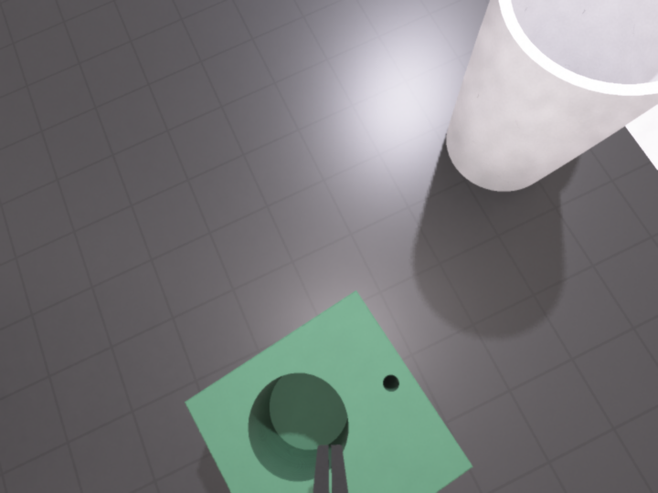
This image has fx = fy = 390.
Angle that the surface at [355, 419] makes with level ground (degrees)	0
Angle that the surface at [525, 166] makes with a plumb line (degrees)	4
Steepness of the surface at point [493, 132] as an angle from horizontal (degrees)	86
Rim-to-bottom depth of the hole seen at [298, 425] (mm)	41
